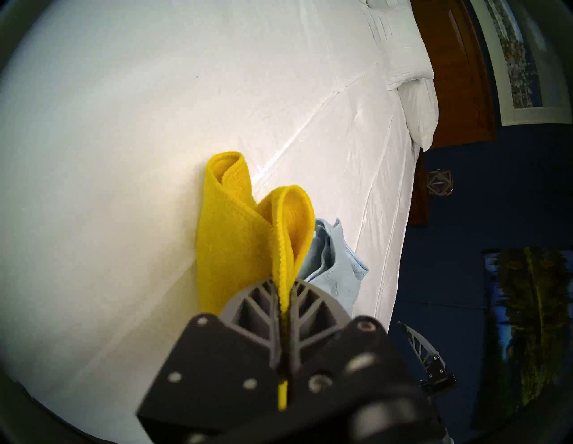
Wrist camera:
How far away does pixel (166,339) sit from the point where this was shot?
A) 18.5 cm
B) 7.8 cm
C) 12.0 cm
C)

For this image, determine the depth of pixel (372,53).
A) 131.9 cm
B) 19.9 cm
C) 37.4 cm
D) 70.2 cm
D)

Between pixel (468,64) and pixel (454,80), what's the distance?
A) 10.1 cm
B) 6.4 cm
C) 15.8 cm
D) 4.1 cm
C)

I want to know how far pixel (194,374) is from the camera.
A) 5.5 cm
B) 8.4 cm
A)

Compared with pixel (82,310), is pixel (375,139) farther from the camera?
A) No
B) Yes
B)

